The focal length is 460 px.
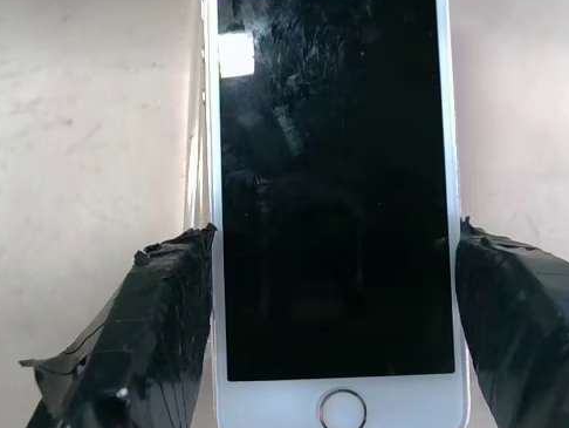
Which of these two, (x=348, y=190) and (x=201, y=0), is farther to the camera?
(x=201, y=0)

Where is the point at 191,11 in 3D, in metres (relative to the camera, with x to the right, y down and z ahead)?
(-0.025, -0.055, 0.124)

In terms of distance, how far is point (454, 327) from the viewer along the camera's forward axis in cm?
9.6

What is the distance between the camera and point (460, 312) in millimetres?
95

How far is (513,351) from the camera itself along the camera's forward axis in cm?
7.1

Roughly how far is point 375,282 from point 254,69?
0.053m

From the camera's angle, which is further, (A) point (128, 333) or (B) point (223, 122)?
(B) point (223, 122)

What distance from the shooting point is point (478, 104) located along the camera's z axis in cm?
12.2

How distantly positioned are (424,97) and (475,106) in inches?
1.18

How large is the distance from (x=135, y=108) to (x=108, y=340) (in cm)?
7.5

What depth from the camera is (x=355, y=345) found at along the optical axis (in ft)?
0.315

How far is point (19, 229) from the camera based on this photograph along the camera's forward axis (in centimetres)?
11.3

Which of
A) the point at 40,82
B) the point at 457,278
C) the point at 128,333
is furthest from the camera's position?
the point at 40,82

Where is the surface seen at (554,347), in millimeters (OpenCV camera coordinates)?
(36, 18, 61)

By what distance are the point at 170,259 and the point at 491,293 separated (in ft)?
0.184

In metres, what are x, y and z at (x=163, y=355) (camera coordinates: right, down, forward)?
(-0.017, 0.020, 0.064)

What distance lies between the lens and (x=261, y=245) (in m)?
0.098

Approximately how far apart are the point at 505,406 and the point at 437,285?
0.092 ft

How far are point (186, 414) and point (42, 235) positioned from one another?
0.064 metres

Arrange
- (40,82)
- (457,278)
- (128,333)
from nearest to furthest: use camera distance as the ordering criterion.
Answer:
(128,333)
(457,278)
(40,82)

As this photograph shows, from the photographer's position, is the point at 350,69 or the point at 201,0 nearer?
the point at 350,69

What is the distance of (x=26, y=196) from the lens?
11.5 cm

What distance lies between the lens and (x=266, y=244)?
9.8 centimetres
